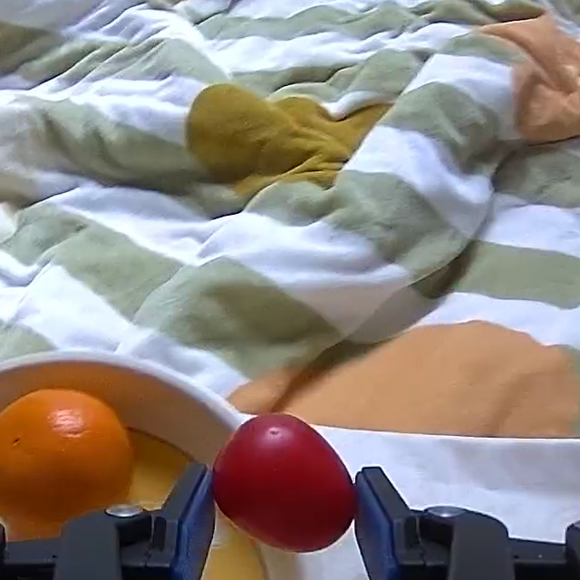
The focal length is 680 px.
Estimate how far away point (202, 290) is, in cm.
47.0
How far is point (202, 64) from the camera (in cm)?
65.4
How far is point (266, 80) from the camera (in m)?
0.71
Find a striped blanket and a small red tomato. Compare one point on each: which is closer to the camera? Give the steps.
Striped blanket: at (368, 167), depth ≈ 52.6 cm
Small red tomato: at (282, 482), depth ≈ 13.6 cm
Comparison: 13.6 < 52.6
Closer to the camera: small red tomato
